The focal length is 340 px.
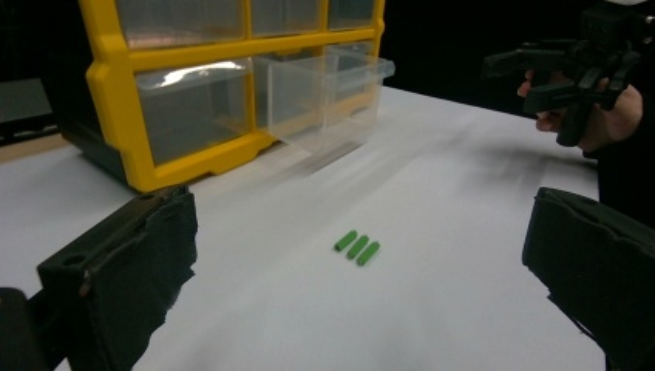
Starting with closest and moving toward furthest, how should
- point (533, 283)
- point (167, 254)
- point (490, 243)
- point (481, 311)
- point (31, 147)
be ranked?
point (167, 254) < point (481, 311) < point (533, 283) < point (490, 243) < point (31, 147)

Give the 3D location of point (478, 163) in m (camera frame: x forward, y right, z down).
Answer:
(0.405, 0.182, -0.028)

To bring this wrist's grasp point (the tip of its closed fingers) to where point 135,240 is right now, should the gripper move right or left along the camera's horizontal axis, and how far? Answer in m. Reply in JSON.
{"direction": "left", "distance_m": 0.048}

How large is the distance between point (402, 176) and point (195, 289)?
235mm

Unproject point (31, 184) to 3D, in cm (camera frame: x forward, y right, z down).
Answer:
(30.3, -26.9, -0.1)

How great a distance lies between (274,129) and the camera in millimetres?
359

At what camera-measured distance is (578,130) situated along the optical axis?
0.38 m

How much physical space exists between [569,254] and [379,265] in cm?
17.7

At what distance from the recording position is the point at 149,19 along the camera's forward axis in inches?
9.74

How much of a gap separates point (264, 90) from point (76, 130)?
0.588 feet

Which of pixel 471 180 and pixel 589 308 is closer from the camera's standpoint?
pixel 589 308

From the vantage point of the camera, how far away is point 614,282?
67mm

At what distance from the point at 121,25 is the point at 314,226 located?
0.20 m

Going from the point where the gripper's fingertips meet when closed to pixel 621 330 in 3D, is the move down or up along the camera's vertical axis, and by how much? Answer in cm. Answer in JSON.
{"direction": "down", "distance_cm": 2.1}

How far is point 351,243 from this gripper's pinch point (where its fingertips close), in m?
0.16

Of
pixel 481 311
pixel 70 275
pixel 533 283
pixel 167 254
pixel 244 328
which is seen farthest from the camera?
pixel 533 283

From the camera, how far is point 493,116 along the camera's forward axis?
561 millimetres

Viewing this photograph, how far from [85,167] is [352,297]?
297 millimetres

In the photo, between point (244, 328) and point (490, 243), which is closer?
point (244, 328)

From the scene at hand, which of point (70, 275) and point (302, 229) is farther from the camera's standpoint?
point (302, 229)

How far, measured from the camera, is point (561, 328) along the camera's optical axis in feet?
0.69

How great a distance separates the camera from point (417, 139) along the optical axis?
456 millimetres

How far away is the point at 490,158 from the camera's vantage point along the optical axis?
1.372 feet

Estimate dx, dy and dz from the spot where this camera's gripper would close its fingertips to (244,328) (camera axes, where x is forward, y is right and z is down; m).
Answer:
(0.082, -0.058, 0.076)

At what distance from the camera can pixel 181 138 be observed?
1.004 feet

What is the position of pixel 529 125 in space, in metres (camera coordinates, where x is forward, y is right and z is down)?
(0.533, 0.322, -0.096)

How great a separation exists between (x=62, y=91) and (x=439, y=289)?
13.91 inches
